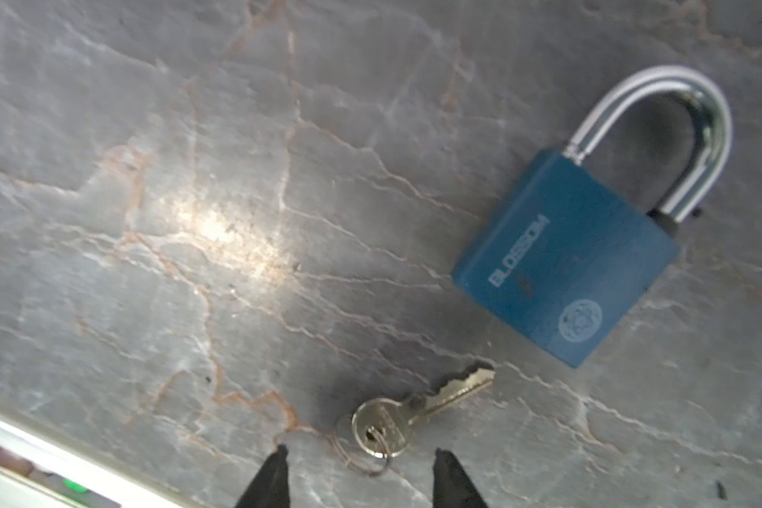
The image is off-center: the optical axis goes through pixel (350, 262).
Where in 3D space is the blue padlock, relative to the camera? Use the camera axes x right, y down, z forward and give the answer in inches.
(1.8, 0.0, 3.3)

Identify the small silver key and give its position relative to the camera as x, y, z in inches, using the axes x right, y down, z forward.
(0.3, 1.8, 4.3)

